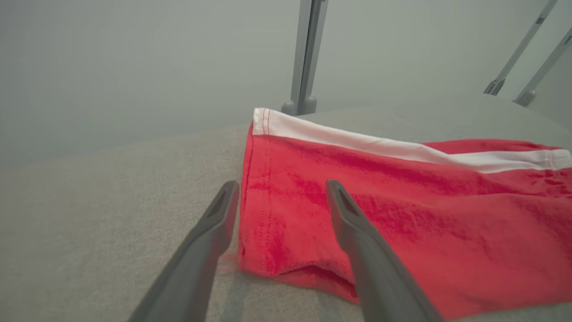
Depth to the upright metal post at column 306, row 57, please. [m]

approximately 0.56 m

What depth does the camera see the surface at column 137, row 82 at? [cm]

approximately 42 cm

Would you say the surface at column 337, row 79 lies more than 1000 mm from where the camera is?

no

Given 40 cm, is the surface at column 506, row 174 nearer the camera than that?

yes

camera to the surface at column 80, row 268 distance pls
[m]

approximately 0.14 m

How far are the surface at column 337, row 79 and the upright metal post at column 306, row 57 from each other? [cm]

approximately 12 cm

